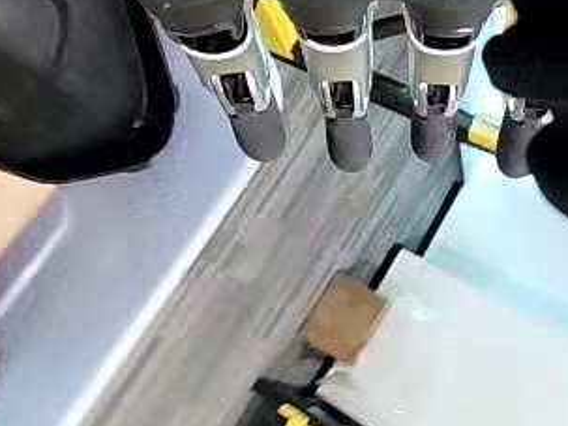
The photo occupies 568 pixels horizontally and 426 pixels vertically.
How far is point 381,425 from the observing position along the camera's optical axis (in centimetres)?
149.3

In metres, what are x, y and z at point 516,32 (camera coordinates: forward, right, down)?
(0.063, 0.025, -0.019)

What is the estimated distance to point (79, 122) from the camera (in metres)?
0.37

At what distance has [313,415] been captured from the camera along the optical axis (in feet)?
4.59

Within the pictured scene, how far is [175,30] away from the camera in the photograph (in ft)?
0.41

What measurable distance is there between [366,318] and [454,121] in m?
1.38

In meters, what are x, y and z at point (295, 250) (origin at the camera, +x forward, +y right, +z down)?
(1.399, 0.028, 0.090)

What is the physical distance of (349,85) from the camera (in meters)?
0.16

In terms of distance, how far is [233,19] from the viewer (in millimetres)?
124

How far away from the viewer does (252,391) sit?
1.43 meters

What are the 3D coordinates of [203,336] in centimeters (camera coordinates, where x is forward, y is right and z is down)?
(122.8, -16.3, 25.7)

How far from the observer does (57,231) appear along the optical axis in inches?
15.65

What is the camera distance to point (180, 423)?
124.6 centimetres

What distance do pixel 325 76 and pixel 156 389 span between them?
3.631ft
